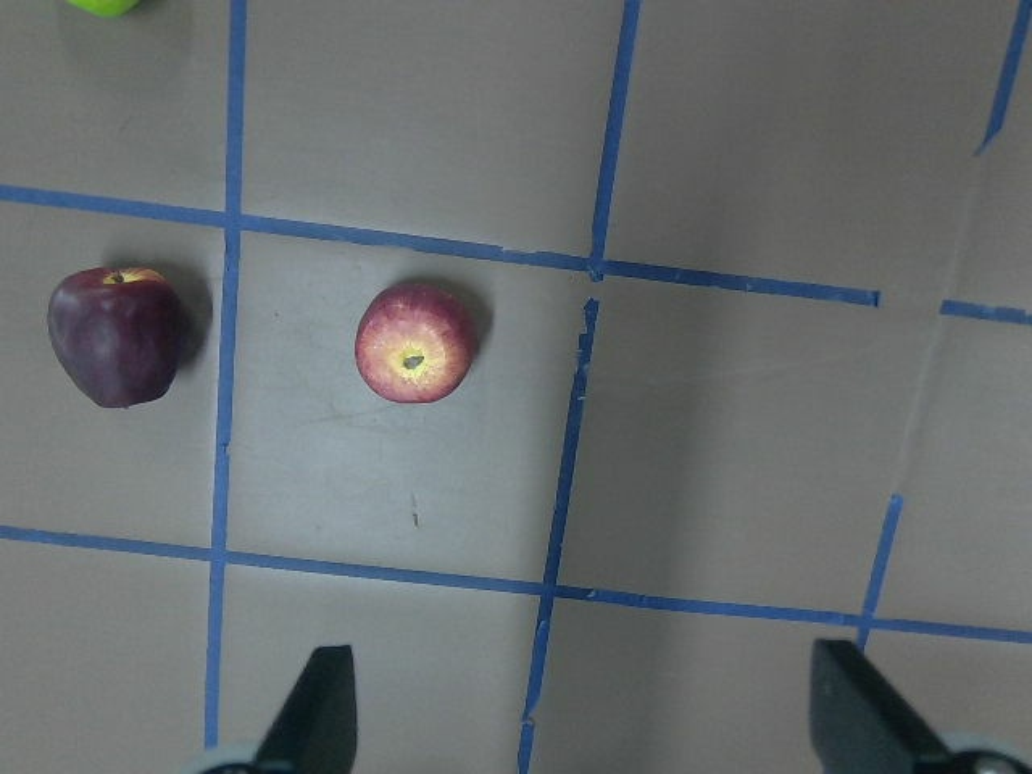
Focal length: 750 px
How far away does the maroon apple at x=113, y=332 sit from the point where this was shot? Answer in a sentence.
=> I'd say 43.8 cm.
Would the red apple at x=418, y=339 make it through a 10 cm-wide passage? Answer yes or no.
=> yes
